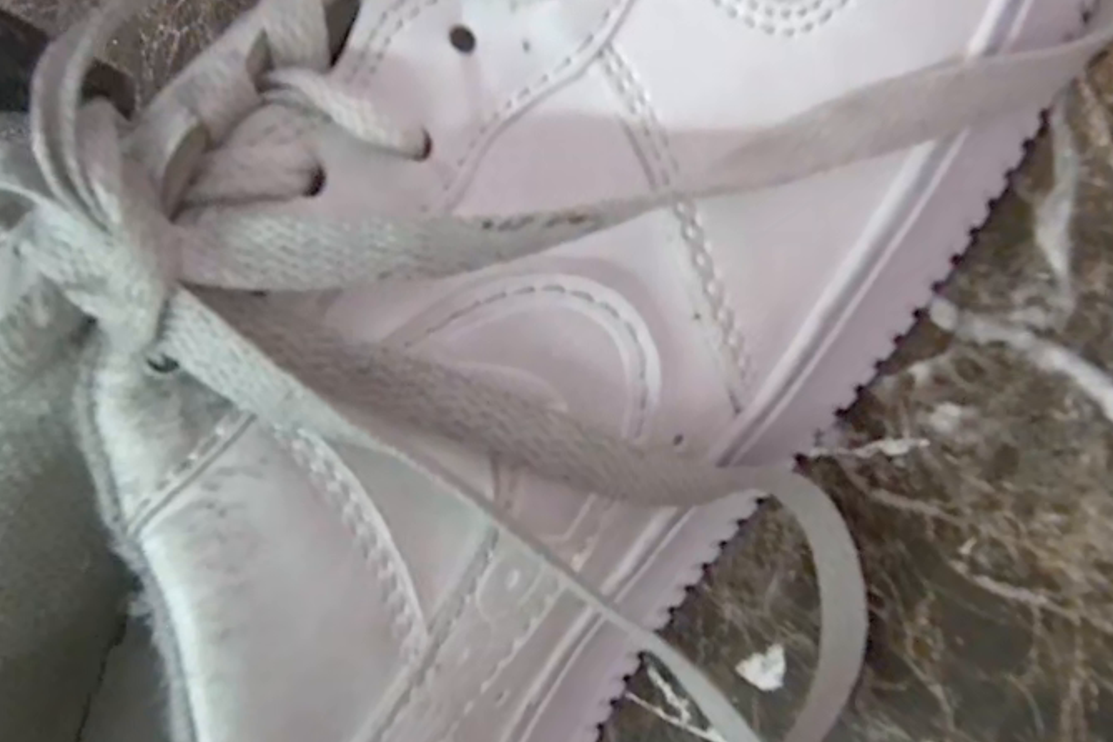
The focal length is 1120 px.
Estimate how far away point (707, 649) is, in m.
0.194
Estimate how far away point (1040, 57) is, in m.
0.159
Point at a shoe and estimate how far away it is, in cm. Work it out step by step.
Location: (396, 343)
Edges: (31, 110), (806, 481)
Apparent size = √((806 - 31)² + (481 - 110)²) = 859 px
Physical size ≈ 11.5 cm
Distance from the camera = focal length × physical size / apparent size = 1120 × 11.5 / 859 = 15.0 cm
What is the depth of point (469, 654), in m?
0.147
